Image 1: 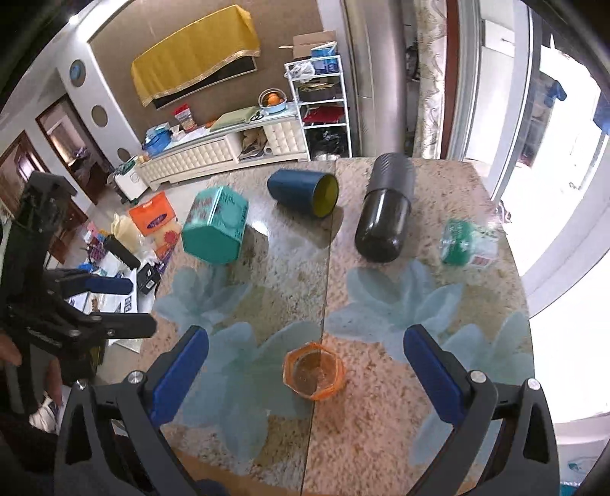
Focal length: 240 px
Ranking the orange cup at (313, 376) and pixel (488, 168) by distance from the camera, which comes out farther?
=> pixel (488, 168)
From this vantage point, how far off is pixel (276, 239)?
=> approximately 39.4 cm
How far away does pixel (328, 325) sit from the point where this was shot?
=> approximately 29.9 cm
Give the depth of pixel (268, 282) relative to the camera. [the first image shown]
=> approximately 35.0 cm
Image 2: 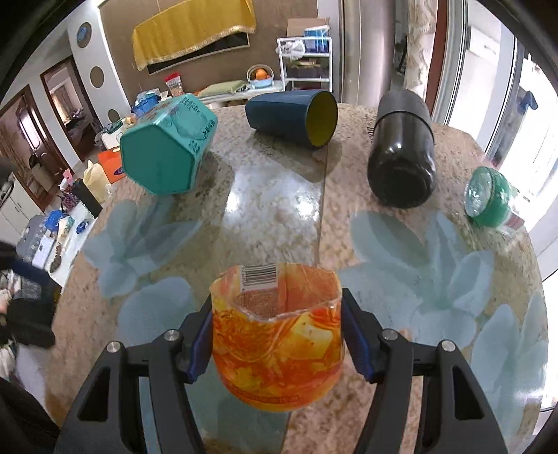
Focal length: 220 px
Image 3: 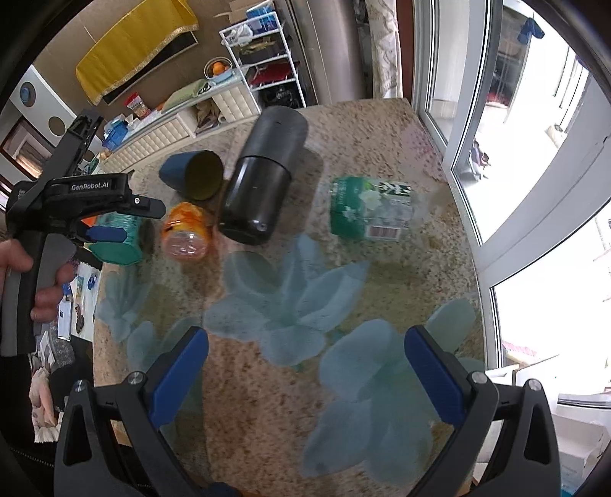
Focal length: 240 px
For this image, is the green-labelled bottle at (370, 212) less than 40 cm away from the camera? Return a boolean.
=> true
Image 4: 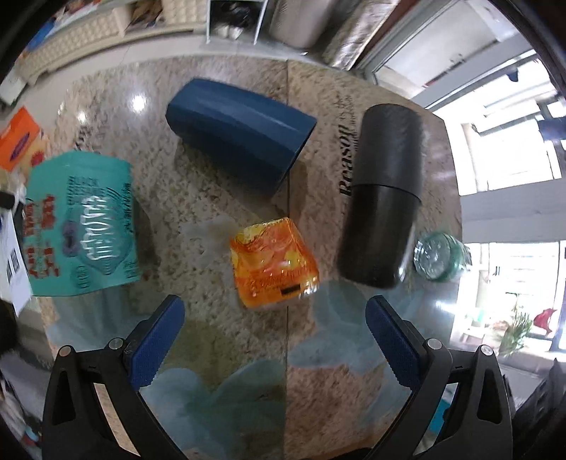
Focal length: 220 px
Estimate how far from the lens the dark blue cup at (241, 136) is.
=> approximately 17.5 cm
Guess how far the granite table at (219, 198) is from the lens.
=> approximately 23.7 cm
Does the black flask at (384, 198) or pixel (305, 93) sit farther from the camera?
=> pixel (305, 93)
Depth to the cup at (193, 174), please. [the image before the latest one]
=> approximately 29.4 cm
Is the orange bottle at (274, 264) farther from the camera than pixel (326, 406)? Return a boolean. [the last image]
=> false
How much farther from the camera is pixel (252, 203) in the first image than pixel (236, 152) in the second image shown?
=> 19.0 cm
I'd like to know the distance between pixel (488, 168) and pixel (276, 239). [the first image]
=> approximately 181.3 cm
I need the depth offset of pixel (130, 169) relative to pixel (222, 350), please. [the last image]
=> approximately -7.3 cm
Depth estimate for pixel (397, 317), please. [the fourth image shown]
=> approximately 8.6 cm
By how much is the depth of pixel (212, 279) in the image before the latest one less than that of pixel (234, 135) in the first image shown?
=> 140.0 cm
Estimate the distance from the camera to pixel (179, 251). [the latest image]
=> approximately 22.6 cm
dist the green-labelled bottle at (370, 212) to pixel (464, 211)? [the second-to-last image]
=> approximately 98.8 cm
